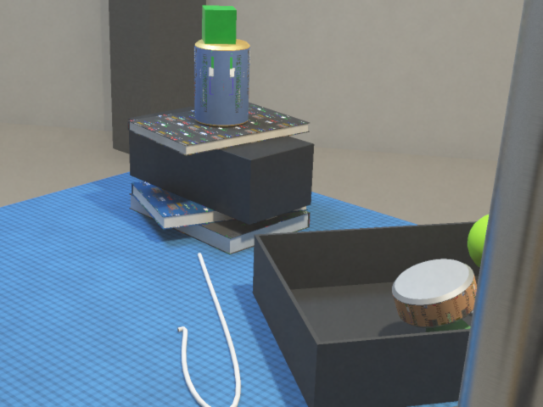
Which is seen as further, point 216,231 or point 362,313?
point 216,231

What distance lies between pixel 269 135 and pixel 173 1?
259.5 centimetres

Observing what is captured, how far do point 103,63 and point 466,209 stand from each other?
183.3 centimetres

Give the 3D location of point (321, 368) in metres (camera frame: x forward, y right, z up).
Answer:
(0.788, 0.045, -0.148)

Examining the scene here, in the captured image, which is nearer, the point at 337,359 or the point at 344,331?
the point at 337,359

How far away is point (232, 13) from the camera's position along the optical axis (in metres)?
1.154

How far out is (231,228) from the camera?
1.168 metres

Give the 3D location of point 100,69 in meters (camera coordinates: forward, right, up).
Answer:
(4.116, -0.799, 0.629)

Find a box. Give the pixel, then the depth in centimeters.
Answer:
(230, 174), 113.8 centimeters

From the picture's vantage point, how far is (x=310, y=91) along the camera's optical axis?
3.994 m

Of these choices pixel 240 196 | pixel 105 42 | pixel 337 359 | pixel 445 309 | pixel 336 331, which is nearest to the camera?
pixel 337 359

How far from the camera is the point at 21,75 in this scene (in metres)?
4.188

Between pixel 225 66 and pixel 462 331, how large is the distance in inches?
20.21

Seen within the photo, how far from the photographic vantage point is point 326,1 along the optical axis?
3847 millimetres

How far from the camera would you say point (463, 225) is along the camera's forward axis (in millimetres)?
1071

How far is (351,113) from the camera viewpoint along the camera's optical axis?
3.997m

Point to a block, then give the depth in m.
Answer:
(219, 25), 1.156 m

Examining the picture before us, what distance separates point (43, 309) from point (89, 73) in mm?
3285

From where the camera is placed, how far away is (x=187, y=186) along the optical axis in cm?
120.8
